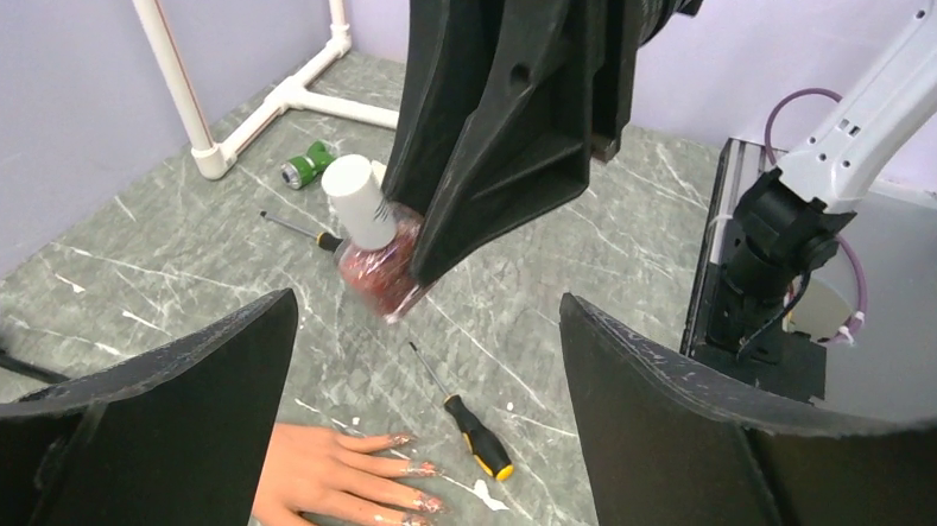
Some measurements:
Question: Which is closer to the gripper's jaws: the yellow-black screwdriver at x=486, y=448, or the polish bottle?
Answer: polish bottle

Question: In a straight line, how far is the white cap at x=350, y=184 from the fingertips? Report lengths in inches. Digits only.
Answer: 1.7

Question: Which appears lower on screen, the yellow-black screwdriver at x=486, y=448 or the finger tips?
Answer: the yellow-black screwdriver at x=486, y=448

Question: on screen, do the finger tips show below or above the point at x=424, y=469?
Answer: above

